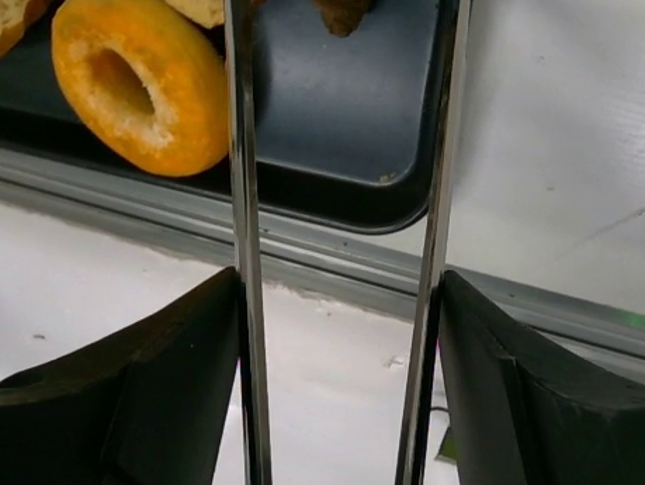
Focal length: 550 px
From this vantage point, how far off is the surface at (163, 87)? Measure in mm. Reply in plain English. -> I'd estimate 247 mm.
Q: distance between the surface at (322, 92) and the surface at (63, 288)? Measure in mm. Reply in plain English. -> Just about 282 mm.
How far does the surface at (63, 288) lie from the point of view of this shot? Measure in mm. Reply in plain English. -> Maybe 435 mm.
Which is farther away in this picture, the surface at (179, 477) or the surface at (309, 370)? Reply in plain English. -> Probably the surface at (309, 370).
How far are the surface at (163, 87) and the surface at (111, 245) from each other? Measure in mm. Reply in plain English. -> It comes to 168 mm.
